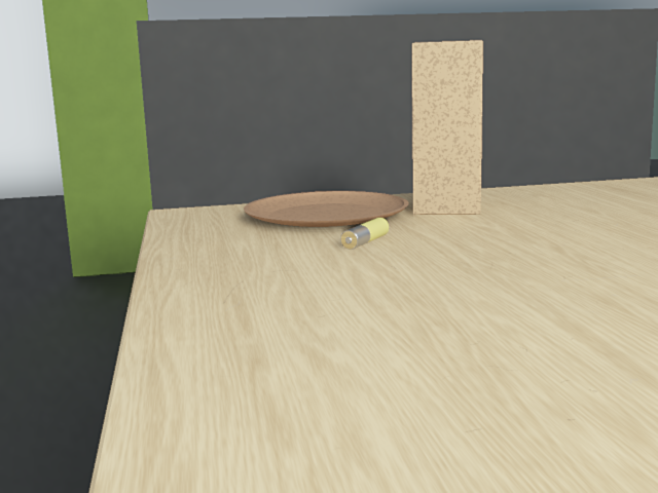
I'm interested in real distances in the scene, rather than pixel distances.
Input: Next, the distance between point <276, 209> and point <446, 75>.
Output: ~7.5 inches
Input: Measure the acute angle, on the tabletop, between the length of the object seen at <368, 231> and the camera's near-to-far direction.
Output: ~31°
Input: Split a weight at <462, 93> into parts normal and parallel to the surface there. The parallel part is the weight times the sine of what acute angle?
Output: ~90°
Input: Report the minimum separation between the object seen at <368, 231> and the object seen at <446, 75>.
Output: ~3.4 inches
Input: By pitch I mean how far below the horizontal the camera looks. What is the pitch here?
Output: ~13°
